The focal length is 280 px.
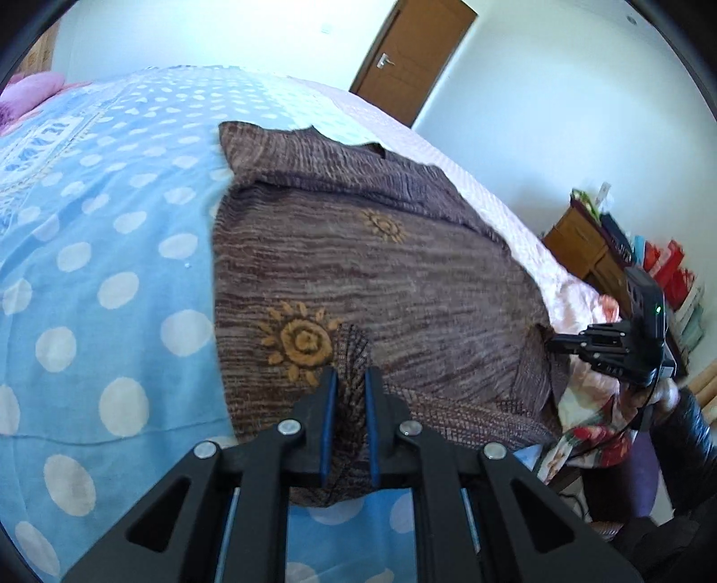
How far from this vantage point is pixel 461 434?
0.425 ft

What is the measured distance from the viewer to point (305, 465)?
61mm

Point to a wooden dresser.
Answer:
(587, 251)

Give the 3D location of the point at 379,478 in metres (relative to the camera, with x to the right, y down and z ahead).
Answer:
(0.007, 0.044, 0.060)

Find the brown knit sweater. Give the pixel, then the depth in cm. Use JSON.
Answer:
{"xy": [403, 278], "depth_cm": 21.4}

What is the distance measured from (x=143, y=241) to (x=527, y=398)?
34.3cm

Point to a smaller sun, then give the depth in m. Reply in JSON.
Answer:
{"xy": [383, 225], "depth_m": 0.253}

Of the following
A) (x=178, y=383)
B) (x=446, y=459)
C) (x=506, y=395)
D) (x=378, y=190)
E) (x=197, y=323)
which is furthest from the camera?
(x=378, y=190)

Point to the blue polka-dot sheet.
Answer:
[90, 269]

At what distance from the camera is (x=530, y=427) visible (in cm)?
15.2

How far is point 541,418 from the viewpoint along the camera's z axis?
0.210 meters

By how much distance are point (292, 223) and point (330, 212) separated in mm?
45

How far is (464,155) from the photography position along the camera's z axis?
2067mm

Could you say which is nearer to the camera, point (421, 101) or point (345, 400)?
point (345, 400)

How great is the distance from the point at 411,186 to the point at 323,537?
355 millimetres

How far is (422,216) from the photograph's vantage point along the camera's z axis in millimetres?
316

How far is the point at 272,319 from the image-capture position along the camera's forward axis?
0.146m

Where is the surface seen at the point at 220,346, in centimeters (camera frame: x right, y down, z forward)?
(-6.5, 2.0, 12.4)

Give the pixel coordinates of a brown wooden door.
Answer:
(412, 58)

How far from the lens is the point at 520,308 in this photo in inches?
11.12

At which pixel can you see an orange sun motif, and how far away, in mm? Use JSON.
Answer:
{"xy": [301, 340], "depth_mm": 147}

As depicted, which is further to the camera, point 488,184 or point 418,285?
point 488,184

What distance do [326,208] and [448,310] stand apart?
0.450 feet
